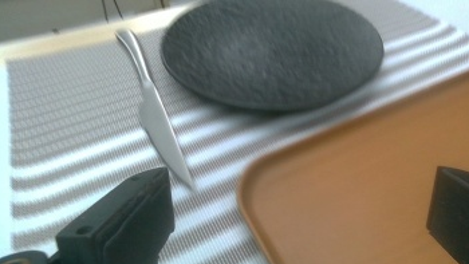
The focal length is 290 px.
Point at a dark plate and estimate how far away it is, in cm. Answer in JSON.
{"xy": [272, 55], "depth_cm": 27.8}
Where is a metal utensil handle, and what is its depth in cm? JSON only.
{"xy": [125, 35], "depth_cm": 30.6}
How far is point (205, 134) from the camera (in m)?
0.23
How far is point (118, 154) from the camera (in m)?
0.21
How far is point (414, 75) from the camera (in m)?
0.28
